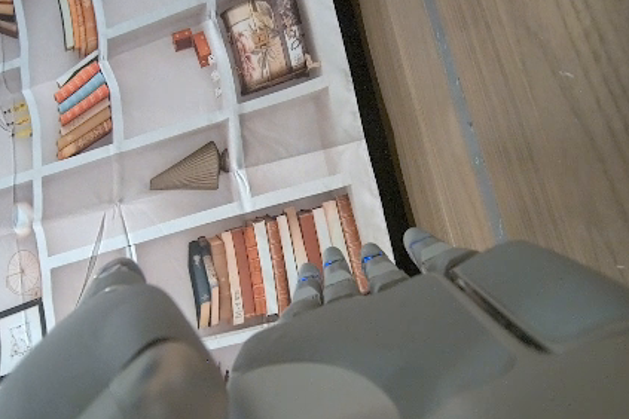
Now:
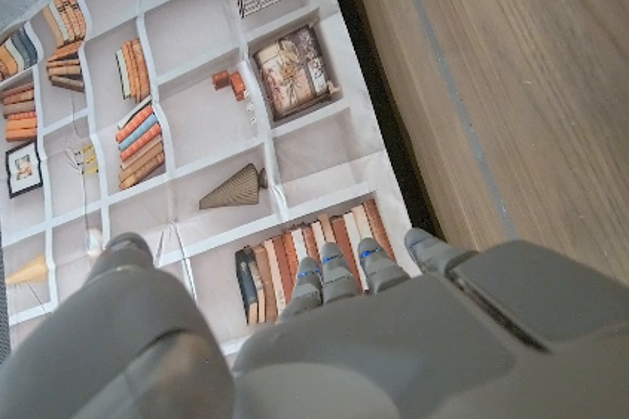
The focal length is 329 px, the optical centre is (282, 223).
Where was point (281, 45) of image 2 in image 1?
[255, 6]
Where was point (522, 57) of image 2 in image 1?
[565, 37]
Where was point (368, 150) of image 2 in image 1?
[345, 139]
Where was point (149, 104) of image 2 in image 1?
[95, 61]
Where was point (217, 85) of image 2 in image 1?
[178, 46]
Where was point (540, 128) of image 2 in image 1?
[576, 140]
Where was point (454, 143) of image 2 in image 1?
[445, 142]
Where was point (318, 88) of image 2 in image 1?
[295, 61]
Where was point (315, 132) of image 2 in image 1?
[288, 113]
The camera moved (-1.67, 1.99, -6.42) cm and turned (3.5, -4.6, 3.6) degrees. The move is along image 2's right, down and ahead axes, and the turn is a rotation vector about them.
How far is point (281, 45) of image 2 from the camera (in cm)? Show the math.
In image 1: (255, 6)
Lens distortion: small, but non-square pixels can throw off triangulation
Depth by eye: about 59.2 cm
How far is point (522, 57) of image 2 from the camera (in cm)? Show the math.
In image 1: (565, 37)
Lens distortion: small, but non-square pixels can throw off triangulation
Depth by eye: about 20.4 cm
